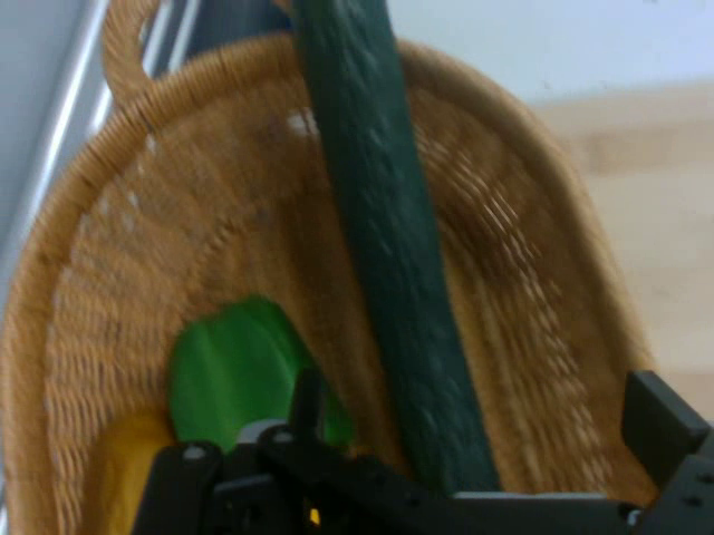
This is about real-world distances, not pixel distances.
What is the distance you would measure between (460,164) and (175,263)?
0.515 ft

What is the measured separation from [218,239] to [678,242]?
9.25 inches

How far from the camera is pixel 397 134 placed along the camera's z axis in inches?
10.41

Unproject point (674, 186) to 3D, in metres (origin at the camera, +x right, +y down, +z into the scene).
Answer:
(0.159, -0.040, 0.342)

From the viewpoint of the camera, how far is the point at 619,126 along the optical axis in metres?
0.355

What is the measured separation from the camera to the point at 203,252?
1.189 ft

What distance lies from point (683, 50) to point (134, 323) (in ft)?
1.056

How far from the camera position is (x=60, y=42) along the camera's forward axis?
0.515 meters

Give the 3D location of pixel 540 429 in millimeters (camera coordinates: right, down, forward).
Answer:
(83, 74, 308)

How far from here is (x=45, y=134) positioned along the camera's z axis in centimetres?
50.1

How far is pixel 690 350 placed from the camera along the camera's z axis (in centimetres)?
32.5

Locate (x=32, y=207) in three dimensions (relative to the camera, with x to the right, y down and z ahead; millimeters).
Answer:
(-234, -42, 490)

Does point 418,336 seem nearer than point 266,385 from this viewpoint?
Yes

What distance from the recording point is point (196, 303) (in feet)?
1.186

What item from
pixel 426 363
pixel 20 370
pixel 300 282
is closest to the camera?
pixel 426 363

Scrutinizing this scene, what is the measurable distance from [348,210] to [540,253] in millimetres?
92

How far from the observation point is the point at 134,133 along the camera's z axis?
321mm

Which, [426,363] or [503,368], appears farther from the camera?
[503,368]

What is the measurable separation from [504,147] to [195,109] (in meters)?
0.148

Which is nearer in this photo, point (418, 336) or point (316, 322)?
point (418, 336)

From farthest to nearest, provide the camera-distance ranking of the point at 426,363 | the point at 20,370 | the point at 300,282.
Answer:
the point at 300,282, the point at 20,370, the point at 426,363

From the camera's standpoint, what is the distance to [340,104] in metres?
0.262

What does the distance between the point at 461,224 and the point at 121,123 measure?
0.551ft
